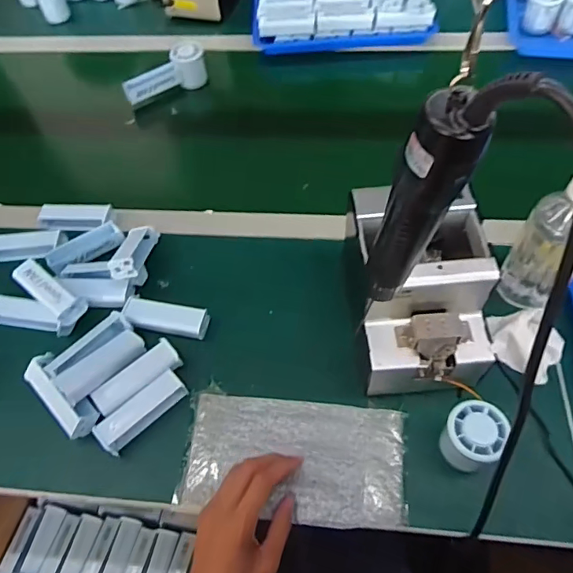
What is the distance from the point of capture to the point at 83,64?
5.293ft

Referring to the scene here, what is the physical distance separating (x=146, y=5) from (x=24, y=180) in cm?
114.4

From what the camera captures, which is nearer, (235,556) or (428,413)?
(235,556)

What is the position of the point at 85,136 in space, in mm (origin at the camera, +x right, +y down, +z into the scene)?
(-802, -598, 1925)

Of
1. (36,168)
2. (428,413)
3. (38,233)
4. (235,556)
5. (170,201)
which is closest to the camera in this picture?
(235,556)

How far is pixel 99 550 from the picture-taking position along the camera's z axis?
2.561 feet

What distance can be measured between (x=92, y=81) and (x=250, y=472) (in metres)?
1.641

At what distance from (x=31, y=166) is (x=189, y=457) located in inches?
70.61

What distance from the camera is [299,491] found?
0.491m

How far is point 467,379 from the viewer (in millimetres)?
543

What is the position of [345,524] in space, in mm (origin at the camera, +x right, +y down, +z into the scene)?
(58, 233, 473)

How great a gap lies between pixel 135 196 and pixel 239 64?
1281 mm

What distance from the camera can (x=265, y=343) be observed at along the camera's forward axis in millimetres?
578

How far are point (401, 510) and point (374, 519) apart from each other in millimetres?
29

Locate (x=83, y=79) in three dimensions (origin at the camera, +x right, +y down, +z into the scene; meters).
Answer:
(-0.697, -0.711, 1.661)

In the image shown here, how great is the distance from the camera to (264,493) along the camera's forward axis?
17.55 inches

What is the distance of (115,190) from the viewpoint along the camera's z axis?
6.996 ft

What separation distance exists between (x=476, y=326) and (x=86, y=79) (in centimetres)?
165.0

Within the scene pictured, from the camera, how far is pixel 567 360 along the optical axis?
0.536 metres

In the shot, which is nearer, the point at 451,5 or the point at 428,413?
the point at 428,413

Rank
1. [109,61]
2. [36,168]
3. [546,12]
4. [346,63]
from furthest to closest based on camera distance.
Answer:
[36,168]
[109,61]
[346,63]
[546,12]

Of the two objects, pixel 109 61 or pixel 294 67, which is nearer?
pixel 294 67

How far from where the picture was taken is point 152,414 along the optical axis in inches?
21.35
